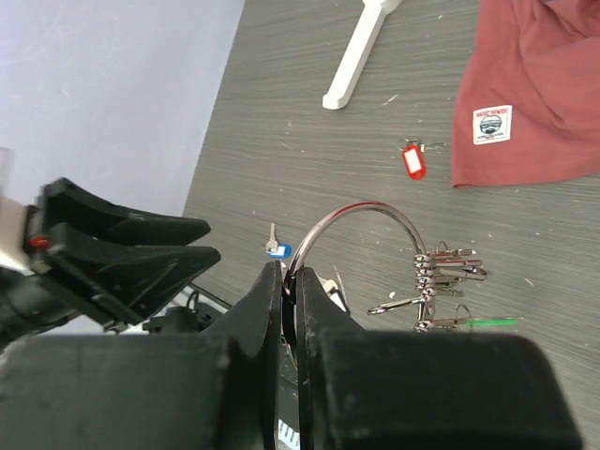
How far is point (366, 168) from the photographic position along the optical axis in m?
0.520

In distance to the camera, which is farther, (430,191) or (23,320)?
(430,191)

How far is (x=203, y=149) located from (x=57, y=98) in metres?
0.274

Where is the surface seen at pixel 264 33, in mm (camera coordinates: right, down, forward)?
(-60, -390, 728)

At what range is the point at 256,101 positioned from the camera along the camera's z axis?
706 millimetres

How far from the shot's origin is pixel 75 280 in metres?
0.245

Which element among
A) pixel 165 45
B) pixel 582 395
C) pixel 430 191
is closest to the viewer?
pixel 582 395

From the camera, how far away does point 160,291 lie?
11.41 inches

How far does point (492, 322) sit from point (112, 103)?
2.377 feet

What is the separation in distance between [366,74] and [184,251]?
414 millimetres

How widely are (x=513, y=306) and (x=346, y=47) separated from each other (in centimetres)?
44.7

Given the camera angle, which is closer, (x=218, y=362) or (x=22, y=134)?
(x=218, y=362)

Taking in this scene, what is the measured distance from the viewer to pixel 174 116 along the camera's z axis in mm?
796

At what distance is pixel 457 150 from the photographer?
0.434 m

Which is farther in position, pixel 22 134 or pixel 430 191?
pixel 22 134

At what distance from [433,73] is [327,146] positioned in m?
0.178

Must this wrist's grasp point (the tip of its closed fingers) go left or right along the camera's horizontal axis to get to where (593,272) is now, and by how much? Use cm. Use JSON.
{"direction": "right", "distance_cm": 28.1}

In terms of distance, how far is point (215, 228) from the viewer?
0.715m

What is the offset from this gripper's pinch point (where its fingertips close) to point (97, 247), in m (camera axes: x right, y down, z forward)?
(-0.128, -0.006, 0.092)

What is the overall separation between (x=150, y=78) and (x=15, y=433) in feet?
2.711

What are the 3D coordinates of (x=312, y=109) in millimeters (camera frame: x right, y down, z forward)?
(29, -198, 606)

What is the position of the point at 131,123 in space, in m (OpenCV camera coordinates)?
(-0.327, -0.213, 0.734)

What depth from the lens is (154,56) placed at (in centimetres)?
73.7

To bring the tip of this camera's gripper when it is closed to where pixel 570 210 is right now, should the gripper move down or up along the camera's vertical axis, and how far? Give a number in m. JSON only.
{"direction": "up", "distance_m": 0.037}

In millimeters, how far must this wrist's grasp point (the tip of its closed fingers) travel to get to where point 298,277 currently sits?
24

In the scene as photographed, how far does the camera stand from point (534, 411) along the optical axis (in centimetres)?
3.0

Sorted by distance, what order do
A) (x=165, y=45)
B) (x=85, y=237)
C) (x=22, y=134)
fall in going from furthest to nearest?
(x=165, y=45) → (x=22, y=134) → (x=85, y=237)
